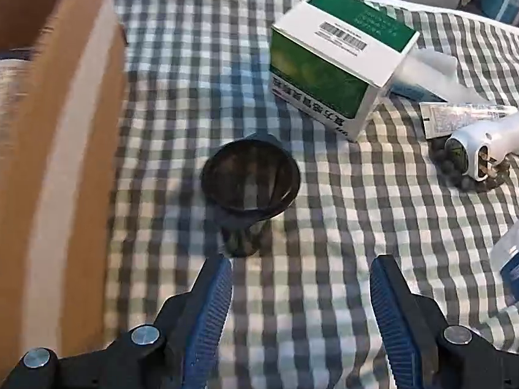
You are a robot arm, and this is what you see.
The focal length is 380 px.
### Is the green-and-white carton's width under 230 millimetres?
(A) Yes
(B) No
(A) Yes

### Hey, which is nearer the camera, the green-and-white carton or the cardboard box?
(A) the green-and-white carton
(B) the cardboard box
(B) the cardboard box

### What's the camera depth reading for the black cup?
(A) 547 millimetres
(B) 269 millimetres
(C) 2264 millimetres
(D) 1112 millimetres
(B) 269 millimetres

